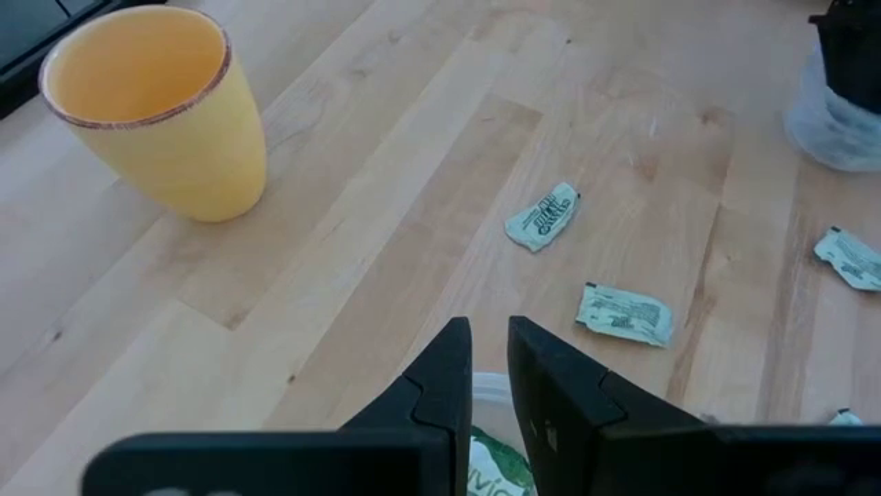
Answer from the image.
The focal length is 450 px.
Operator: Which direction, right or left, should a viewer glance to move from the pale green packet at (622, 314) over to the cup at (145, 88) in this picture?
Robot: left
Operator: If I put my fingers on the left side of the cup at (145, 88), from the camera's view, are they between the cup at (145, 88) and the pale green packet at (622, 314)?
Robot: no
